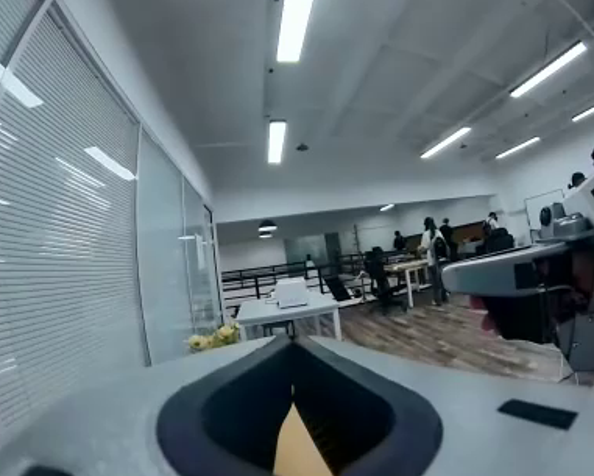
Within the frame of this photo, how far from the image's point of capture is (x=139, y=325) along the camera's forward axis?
128.2 centimetres

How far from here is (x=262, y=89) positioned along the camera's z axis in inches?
115.28

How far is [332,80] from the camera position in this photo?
307.5cm

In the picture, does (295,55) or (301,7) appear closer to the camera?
(301,7)

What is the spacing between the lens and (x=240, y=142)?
4173 millimetres

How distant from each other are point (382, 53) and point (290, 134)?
2.34 meters

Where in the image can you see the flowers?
[212, 337]

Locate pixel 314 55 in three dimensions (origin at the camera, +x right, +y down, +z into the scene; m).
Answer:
(0.242, -2.359, 2.552)

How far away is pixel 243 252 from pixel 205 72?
3676 millimetres

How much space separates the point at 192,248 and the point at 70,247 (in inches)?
81.23

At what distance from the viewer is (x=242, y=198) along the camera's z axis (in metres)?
4.84

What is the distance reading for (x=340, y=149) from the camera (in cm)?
512.2

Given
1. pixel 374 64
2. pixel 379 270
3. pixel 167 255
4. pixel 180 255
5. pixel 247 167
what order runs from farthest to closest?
pixel 247 167 → pixel 379 270 → pixel 374 64 → pixel 180 255 → pixel 167 255

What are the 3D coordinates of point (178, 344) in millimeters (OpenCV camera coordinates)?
(-1045, 962, 1880)

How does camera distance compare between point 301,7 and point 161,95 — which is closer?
point 301,7

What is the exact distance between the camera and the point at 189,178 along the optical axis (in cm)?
286.1

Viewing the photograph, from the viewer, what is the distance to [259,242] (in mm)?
5242

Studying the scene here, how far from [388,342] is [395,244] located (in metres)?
3.20
